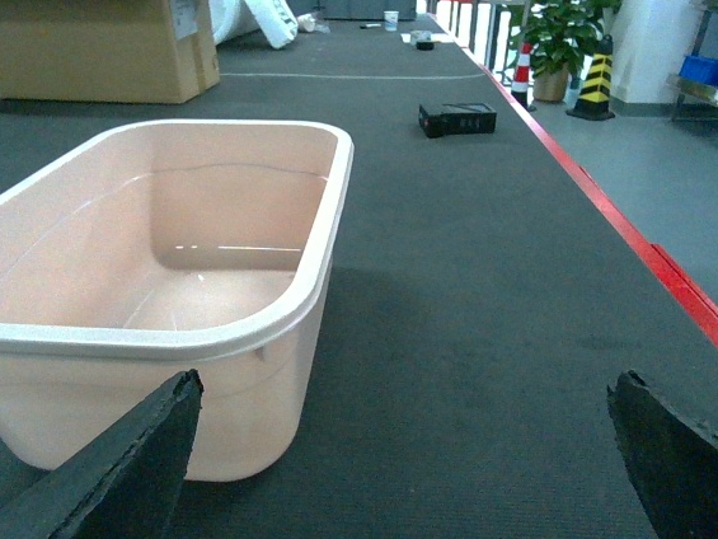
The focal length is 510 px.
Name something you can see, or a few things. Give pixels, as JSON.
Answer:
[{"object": "plant", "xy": [564, 6]}, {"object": "striped cone", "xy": [599, 81]}, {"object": "box", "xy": [134, 337]}]

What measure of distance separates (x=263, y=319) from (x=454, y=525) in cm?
18.0

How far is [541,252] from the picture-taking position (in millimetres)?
602

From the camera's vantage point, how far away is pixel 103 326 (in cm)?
43.7

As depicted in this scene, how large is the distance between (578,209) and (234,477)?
0.594m

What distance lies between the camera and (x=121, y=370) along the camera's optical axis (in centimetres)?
24.0

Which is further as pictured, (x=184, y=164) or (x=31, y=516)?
(x=184, y=164)

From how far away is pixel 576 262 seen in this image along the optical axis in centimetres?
58.1

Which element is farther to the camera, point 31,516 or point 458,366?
point 458,366

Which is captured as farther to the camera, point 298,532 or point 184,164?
point 184,164

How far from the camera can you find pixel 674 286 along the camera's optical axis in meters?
0.535

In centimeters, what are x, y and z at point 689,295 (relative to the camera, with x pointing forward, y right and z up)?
(52.0, 33.9, -2.7)

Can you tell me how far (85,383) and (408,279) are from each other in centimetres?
35.2

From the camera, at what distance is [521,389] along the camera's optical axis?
1.322ft

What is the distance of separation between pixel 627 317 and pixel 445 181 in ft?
1.228

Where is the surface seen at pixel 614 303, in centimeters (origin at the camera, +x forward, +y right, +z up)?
(50.8, 25.5, -3.4)

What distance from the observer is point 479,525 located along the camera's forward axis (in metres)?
0.307

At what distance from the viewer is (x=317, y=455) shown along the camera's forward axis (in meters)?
0.348
